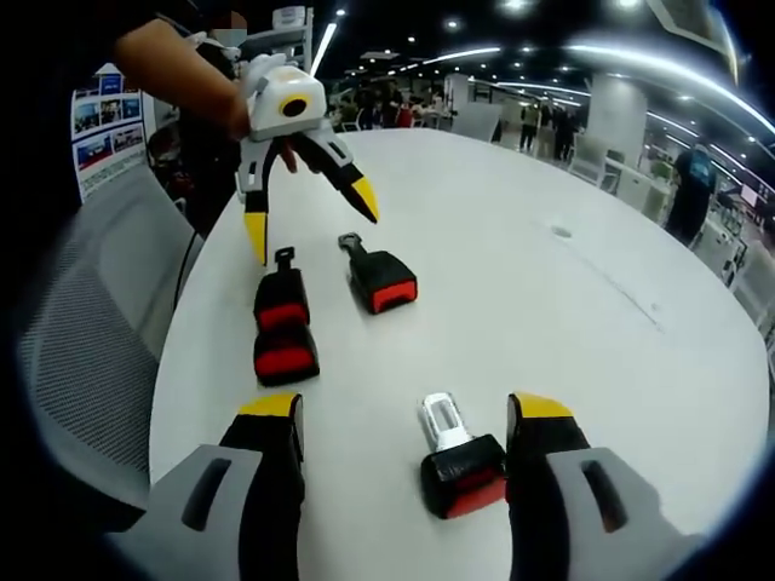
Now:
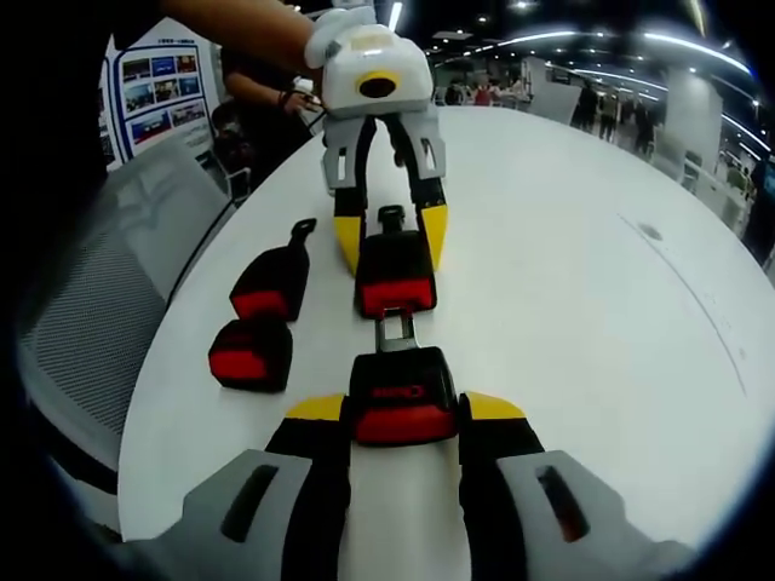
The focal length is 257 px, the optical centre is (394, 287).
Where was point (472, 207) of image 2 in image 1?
[417, 229]
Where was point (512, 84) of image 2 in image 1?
[435, 101]
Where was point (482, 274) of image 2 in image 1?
[435, 277]
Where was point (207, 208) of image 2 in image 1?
[177, 240]
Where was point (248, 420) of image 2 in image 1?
hidden
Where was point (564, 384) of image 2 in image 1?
[507, 336]
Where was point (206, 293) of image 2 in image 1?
[205, 317]
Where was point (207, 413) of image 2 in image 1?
hidden
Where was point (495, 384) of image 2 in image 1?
[462, 342]
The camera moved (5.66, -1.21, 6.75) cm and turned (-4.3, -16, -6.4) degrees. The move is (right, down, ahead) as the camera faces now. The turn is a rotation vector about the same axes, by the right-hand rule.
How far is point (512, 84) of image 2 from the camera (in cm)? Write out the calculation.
Same point in image 1: (435, 101)
Lens distortion: too large to triangulate
Estimated depth ≈ 345.0 cm
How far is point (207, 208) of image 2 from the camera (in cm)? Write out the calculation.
Same point in image 1: (177, 240)
Lens distortion: too large to triangulate
Estimated depth ≈ 34.2 cm
